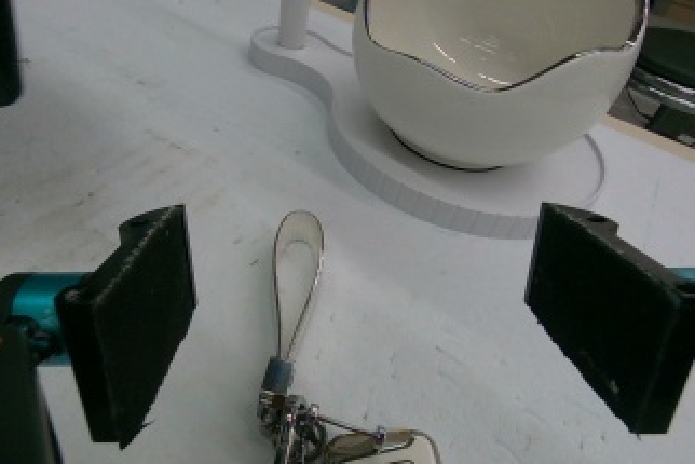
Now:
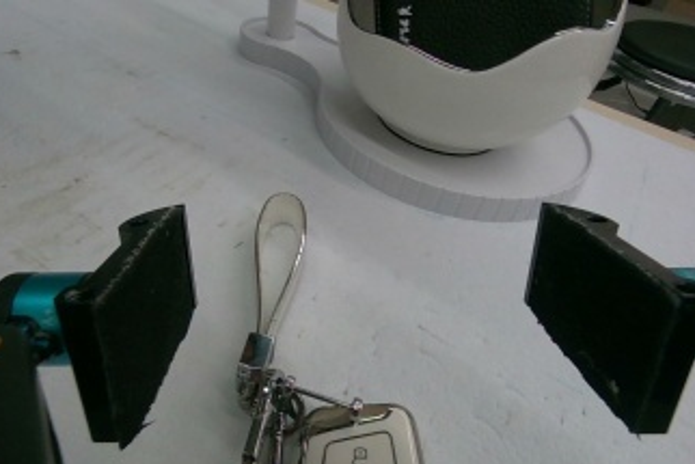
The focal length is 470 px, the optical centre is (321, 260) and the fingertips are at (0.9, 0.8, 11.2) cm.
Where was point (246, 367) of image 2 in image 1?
[267, 393]
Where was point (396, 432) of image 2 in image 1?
[419, 461]
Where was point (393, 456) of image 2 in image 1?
out of view
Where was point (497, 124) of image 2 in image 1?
[511, 140]
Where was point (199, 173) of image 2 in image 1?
[213, 188]
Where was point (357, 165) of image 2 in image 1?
[371, 180]
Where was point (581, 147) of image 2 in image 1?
[595, 164]
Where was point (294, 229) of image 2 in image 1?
[310, 247]
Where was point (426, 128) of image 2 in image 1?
[440, 143]
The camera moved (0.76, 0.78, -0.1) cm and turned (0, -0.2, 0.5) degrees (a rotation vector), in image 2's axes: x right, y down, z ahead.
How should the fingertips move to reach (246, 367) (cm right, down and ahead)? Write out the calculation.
Same point in image 1: (267, 393)
Lens distortion: small
Corrected for the turn = (267, 393) rotated by (0, 0.2, -0.5) degrees = (270, 393)
Shift in y = 393 - 367 = 26 px
Pixels from centre = 393 - 260 = 133 px
Depth = (focal length * move down - pixels from centre * move ahead) / shift = (470 * 0.78 - 133 * (-0.1)) / 26 = (366.6 - (-13.3)) / 26 = 379.9 / 26 = 14.6 cm
Right of the camera = (x - centre x) * depth / focal length = (246 - 321) * 14.6 / 470 = -2.3 cm
Down from the camera = (y - centre y) * depth / focal length = (367 - 260) * 14.6 / 470 = 3.3 cm
From the fingertips = (right, down, depth) - fingertips = (-2.3, 3.3, 14.6) - (0.9, 0.8, 11.2) = (-3.2, 2.5, 3.4) cm
Is that point where the fingertips would close? no
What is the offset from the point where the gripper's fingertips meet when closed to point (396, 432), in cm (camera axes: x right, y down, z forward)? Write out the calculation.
Same point in image 1: (419, 461)
Lens distortion: small
Corrected for the turn = (419, 461) rotated by (0, 0.2, -0.5) degrees = (422, 460)
Shift in y = 460 - 432 = 28 px
Pixels from centre = 460 - 260 = 200 px
Depth = (focal length * move down - pixels from centre * move ahead) / shift = (470 * 0.78 - 200 * (-0.1)) / 28 = (366.6 - (-20)) / 28 = 386.6 / 28 = 13.8 cm
Right of the camera = (x - centre x) * depth / focal length = (396 - 321) * 13.8 / 470 = 2.2 cm
Down from the camera = (y - centre y) * depth / focal length = (432 - 260) * 13.8 / 470 = 5.1 cm
From the fingertips = (right, down, depth) - fingertips = (2.2, 5.1, 13.8) - (0.9, 0.8, 11.2) = (1.3, 4.3, 2.6) cm
Is that point where the fingertips would close? no
